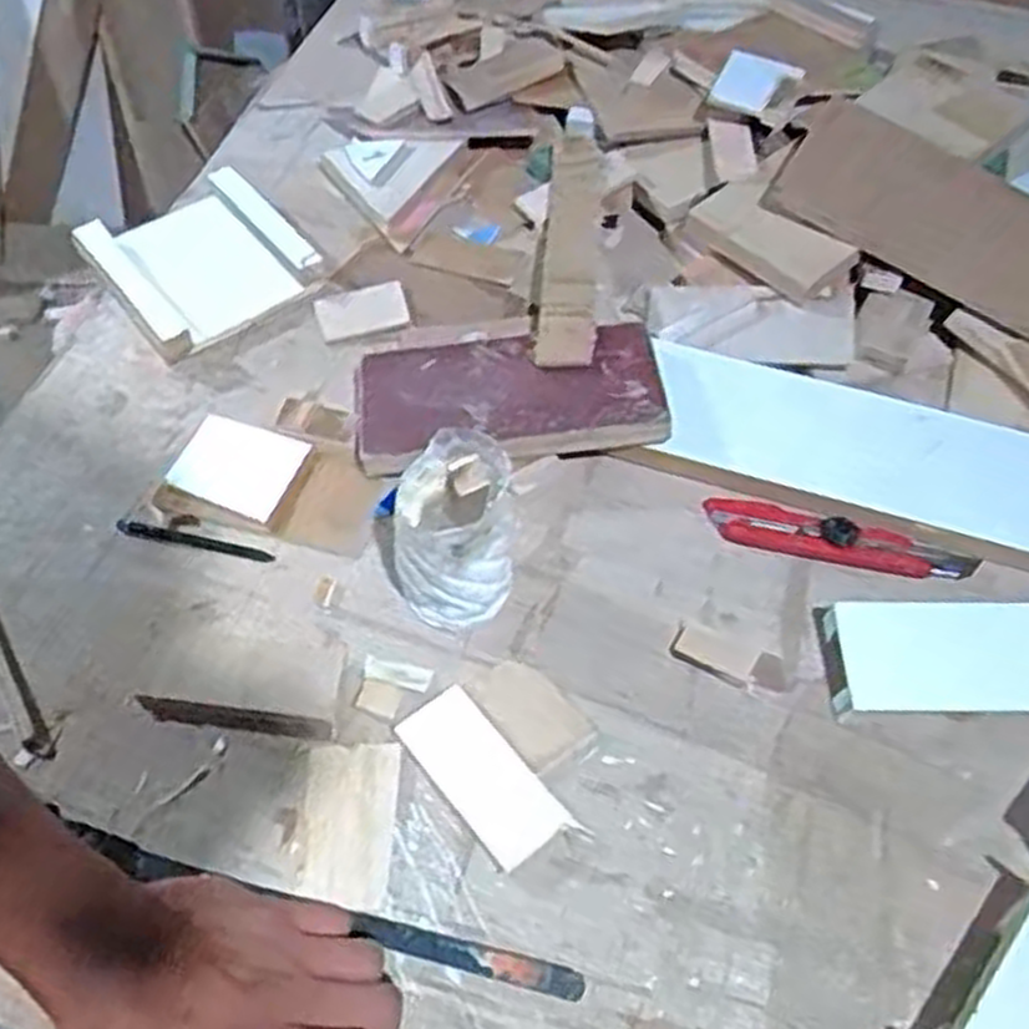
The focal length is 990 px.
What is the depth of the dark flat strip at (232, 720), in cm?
53.4
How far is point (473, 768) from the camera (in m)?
0.51
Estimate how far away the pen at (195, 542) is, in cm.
60.1
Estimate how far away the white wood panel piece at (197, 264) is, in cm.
72.4
